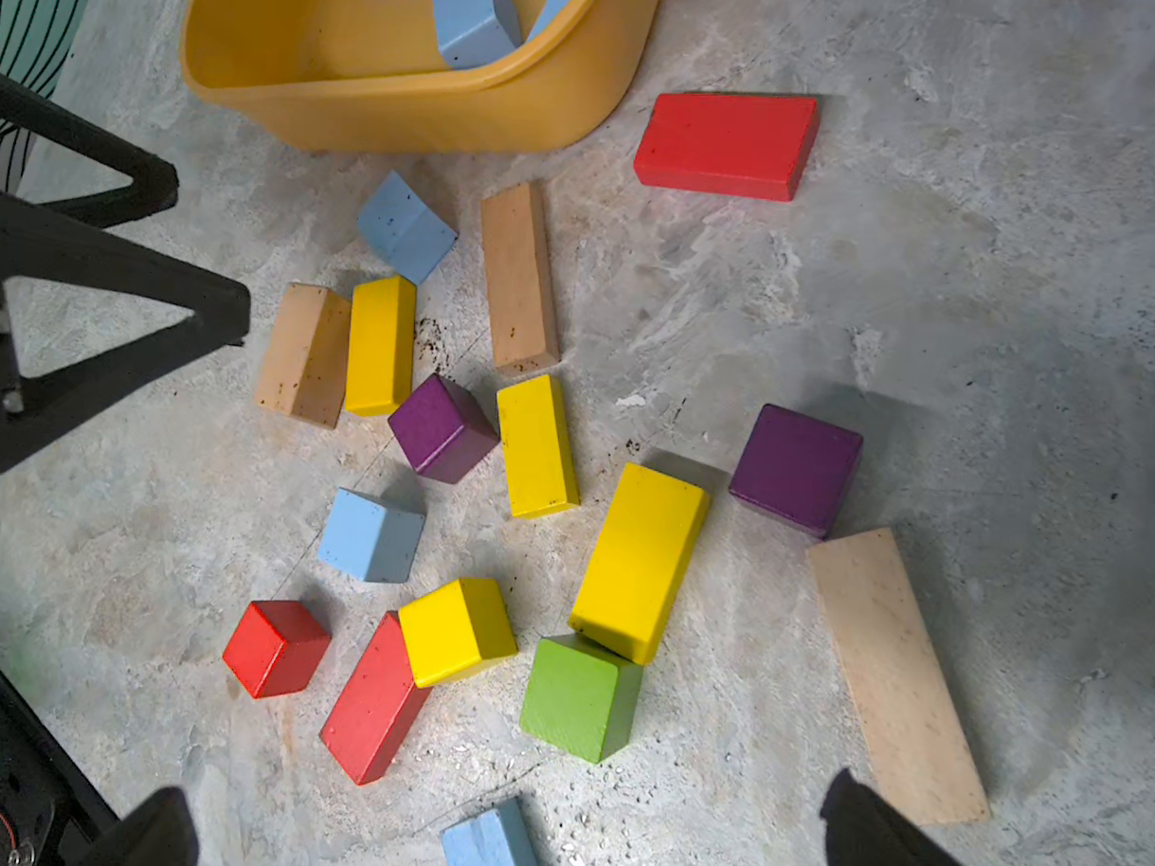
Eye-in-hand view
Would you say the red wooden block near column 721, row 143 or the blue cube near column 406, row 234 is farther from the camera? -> Of the red wooden block near column 721, row 143 and the blue cube near column 406, row 234, the one sitting further away is the blue cube.
